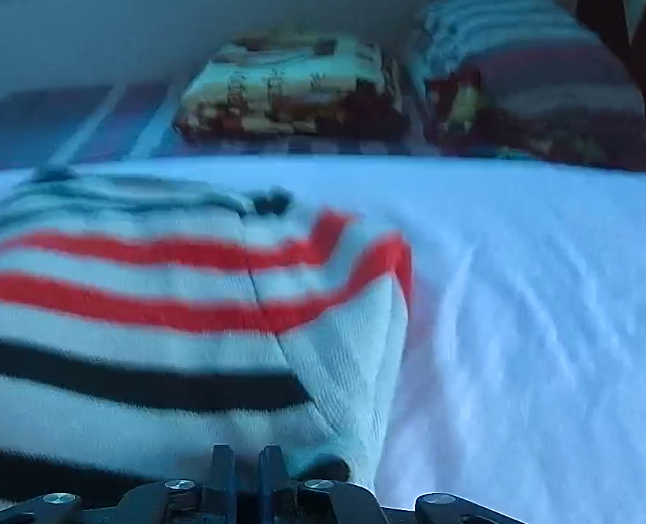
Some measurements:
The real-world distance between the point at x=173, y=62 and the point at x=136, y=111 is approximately 35.7 cm.
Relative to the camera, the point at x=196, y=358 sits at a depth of 18.2 cm.
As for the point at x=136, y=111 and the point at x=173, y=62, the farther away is the point at x=173, y=62.
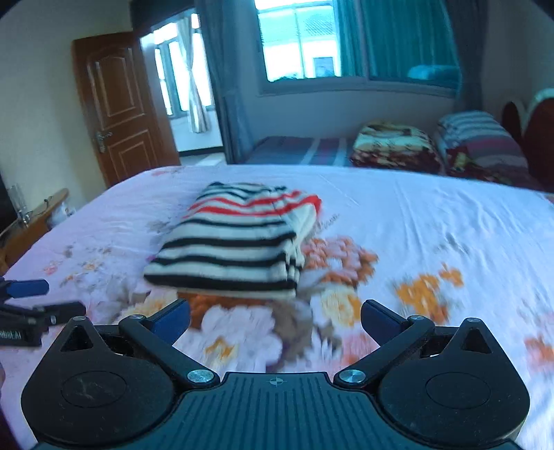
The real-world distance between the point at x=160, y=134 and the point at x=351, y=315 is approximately 263.5 cm.
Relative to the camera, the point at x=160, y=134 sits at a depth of 224.0 cm.
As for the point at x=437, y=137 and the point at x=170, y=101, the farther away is the point at x=170, y=101.
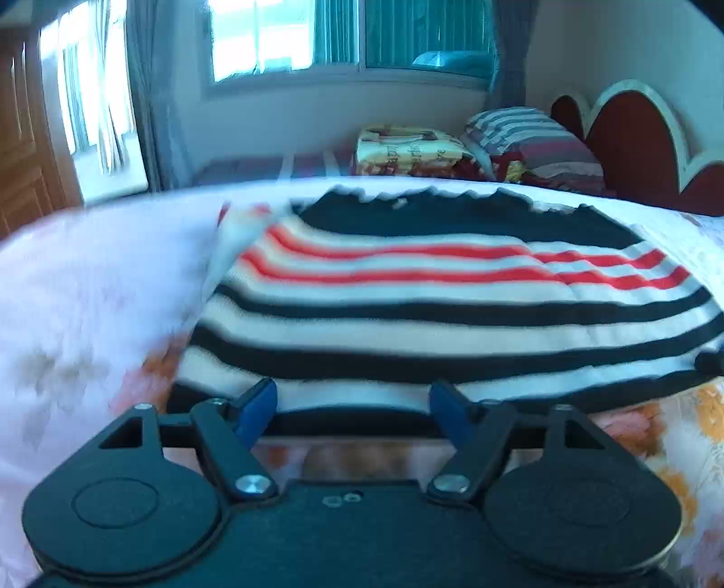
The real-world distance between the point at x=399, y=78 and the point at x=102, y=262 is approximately 171.0 cm.
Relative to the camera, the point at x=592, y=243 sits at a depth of 27.6 cm.
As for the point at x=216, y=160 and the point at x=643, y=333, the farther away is the point at x=216, y=160.
